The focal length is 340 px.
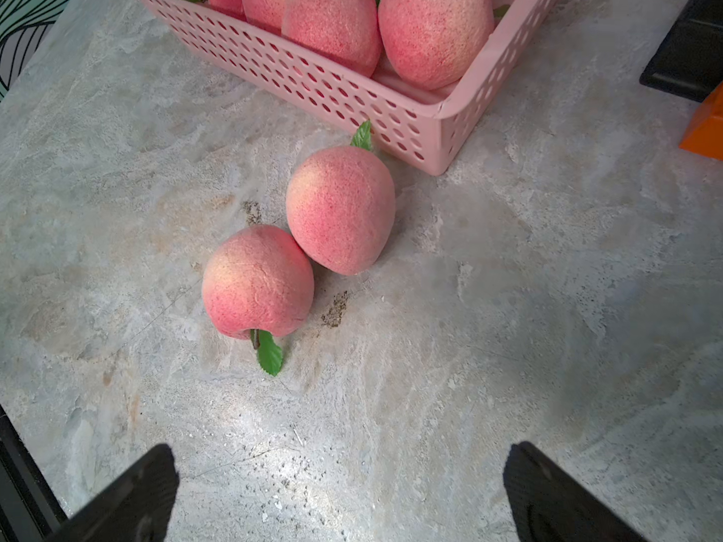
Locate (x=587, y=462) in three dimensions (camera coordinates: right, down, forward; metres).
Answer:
(0.124, 0.099, 0.200)

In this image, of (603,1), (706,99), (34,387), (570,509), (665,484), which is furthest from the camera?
(34,387)

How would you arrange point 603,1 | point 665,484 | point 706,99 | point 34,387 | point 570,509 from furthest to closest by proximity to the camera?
point 34,387
point 603,1
point 706,99
point 665,484
point 570,509

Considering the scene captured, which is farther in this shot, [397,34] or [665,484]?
[397,34]

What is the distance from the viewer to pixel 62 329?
1.016 ft

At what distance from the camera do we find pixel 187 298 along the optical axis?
0.933 feet

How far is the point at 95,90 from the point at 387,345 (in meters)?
0.46

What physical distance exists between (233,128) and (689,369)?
1.218 ft

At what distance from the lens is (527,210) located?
0.24 m

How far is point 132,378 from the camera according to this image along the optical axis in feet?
0.91

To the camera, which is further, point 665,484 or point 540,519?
point 665,484

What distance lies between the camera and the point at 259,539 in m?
0.23

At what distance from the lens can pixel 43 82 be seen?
42.4 centimetres

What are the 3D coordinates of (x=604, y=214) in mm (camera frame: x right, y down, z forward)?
(150, -33, 225)

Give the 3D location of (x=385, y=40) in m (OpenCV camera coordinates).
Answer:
(0.016, -0.151, 0.239)

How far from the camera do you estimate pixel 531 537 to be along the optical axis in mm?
92

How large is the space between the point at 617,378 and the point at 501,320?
65 mm

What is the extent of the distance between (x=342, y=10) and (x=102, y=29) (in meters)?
0.41

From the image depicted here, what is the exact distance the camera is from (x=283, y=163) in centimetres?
29.5

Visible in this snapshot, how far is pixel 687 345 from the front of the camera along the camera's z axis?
0.20 m

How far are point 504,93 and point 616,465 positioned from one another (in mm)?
232

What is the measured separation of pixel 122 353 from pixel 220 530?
0.538ft

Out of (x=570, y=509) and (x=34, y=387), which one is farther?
(x=34, y=387)
